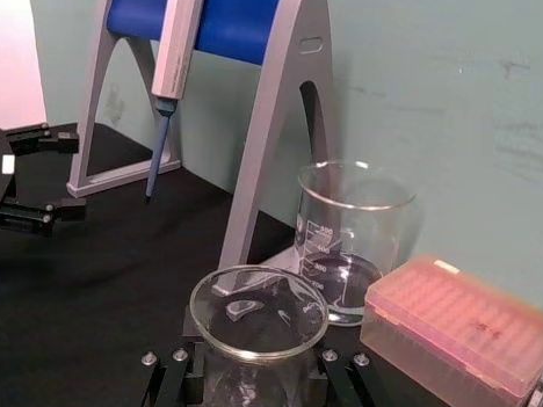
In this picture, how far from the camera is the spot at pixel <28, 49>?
It's about 0.953 m away.

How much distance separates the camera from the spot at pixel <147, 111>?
0.700 m, roughly.

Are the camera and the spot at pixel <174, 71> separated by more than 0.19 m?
yes

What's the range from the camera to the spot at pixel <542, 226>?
About 0.354 m from the camera.

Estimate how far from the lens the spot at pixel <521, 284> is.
About 0.379 m.

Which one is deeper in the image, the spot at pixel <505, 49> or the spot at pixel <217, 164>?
the spot at pixel <217, 164>

